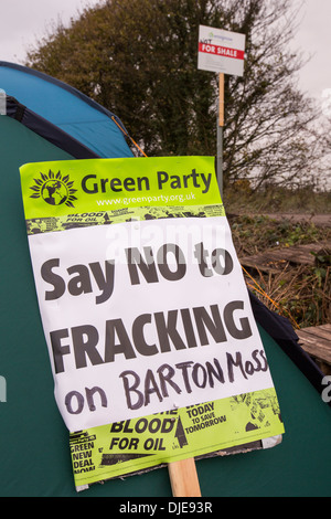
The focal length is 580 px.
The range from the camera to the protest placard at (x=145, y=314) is 1061 millimeters.
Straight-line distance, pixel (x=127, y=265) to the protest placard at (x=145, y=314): 95 millimeters.
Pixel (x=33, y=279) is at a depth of 1074 millimeters.
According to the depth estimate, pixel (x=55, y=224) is 1072 millimeters from the camera.
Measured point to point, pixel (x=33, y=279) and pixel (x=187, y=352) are 312 millimeters apart.
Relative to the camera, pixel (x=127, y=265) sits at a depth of 1073 millimeters.
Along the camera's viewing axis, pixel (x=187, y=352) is 1066 millimeters out.
